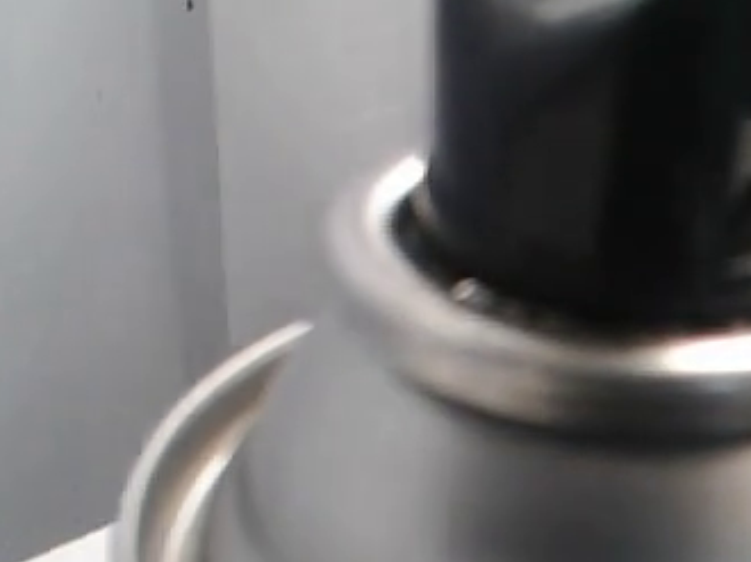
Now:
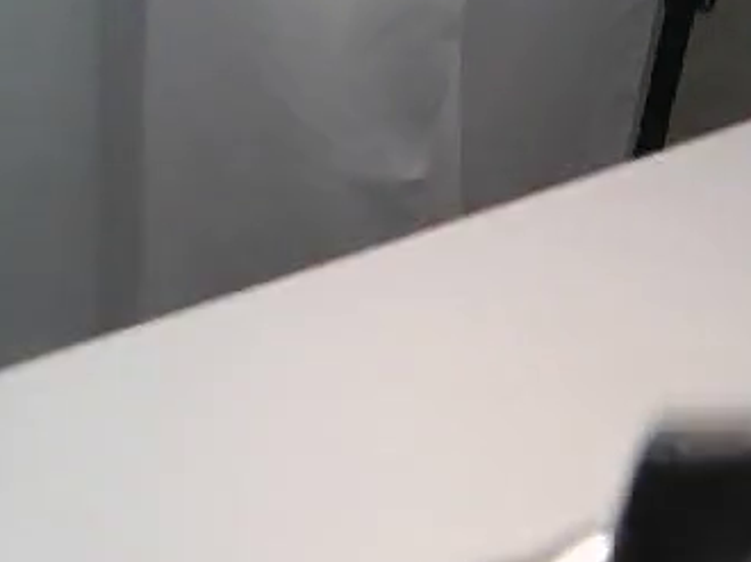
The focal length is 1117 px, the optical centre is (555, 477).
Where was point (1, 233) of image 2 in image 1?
[106, 418]
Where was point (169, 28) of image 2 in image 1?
[241, 218]
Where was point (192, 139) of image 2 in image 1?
[269, 314]
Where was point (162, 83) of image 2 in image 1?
[239, 267]
